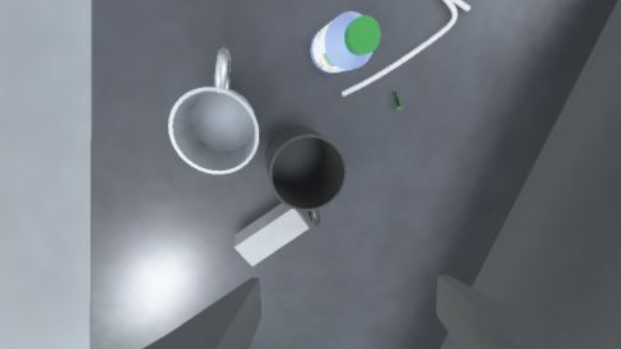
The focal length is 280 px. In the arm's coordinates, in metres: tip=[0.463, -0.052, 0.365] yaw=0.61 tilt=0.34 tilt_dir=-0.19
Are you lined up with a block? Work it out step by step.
Block: pixel (269, 233)
Where the gripper would land: (278, 154)
Offset right in the picture ≈ -0.024 m
Offset up in the picture ≈ -0.100 m
Picture right, in the arm's axes = (cos(yaw), sin(yaw)) = (cos(0.61), sin(0.61)) = (0.820, 0.573)
Picture up, in the arm's axes = (-sin(yaw), cos(yaw)) = (-0.573, 0.820)
Move = offset right × picture right + offset up × picture up = -0.024 × (0.820, 0.573) + (-0.100) × (-0.573, 0.820) = (0.038, -0.096) m
New position = tip + move = (0.463, -0.052) + (0.038, -0.096) = (0.501, -0.148) m
Distance to move = √(0.038² + (-0.096)²) = 0.103 m
Lined up (within 0.02 m)? 0.103 ≥ 0.02, so no
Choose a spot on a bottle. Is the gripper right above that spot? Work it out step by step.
Bottle: pixel (344, 42)
Where the gripper would land: (278, 154)
Offset right in the picture ≈ 0.059 m
Offset up in the picture ≈ 0.119 m
Picture right, in the arm's axes = (cos(yaw), sin(yaw)) = (cos(0.61), sin(0.61)) = (0.820, 0.573)
Picture up, in the arm's axes = (-sin(yaw), cos(yaw)) = (-0.573, 0.820)
Move = offset right × picture right + offset up × picture up = 0.059 × (0.820, 0.573) + 0.119 × (-0.573, 0.820) = (-0.020, 0.131) m
New position = tip + move = (0.463, -0.052) + (-0.020, 0.131) = (0.443, 0.079) m
Distance to move = √((-0.020)² + 0.131²) = 0.133 m
Lined up (within 0.02 m)? 0.133 ≥ 0.02, so no
